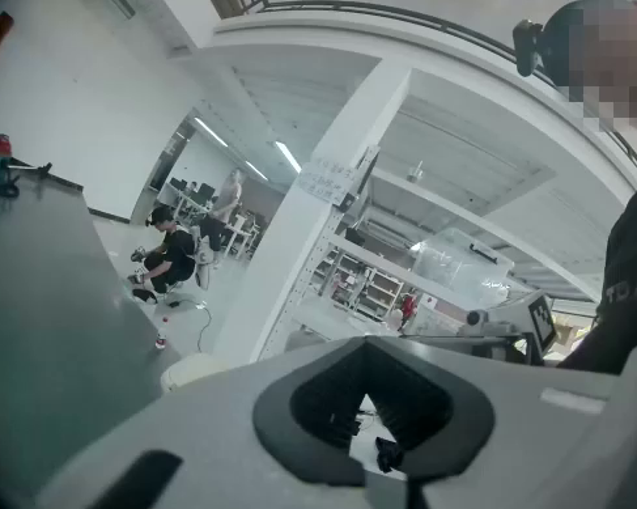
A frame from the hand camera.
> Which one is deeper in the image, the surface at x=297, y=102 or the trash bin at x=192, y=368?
the surface at x=297, y=102
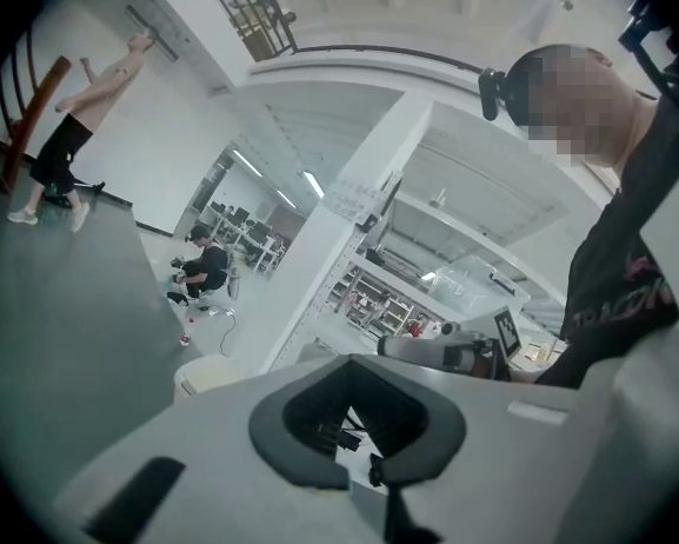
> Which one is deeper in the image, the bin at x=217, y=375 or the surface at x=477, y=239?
the surface at x=477, y=239
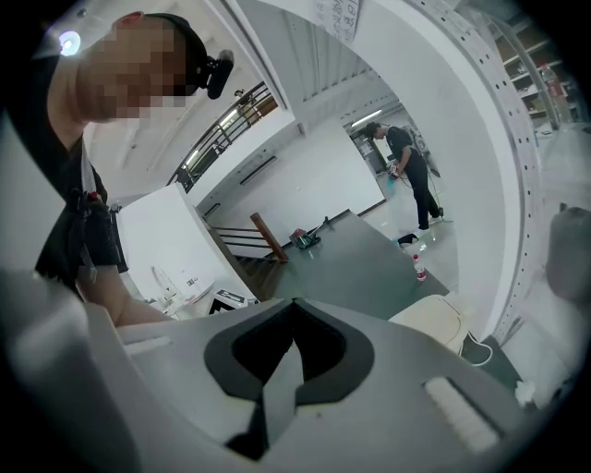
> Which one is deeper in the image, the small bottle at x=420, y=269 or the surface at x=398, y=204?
the surface at x=398, y=204
